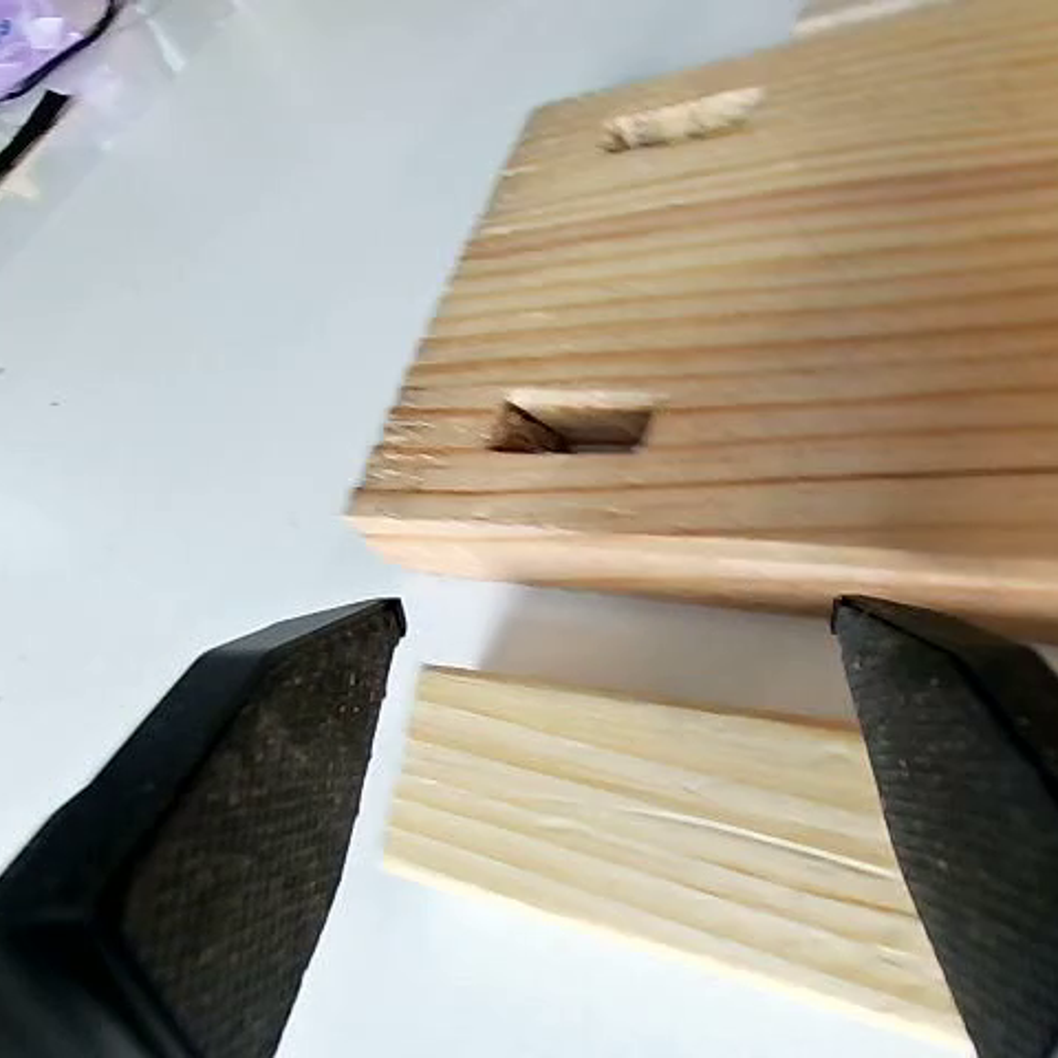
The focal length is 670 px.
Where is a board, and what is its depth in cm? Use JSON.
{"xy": [717, 838], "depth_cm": 11.1}
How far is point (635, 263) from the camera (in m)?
0.160
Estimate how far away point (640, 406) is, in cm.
14.0
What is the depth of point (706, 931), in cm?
10.6
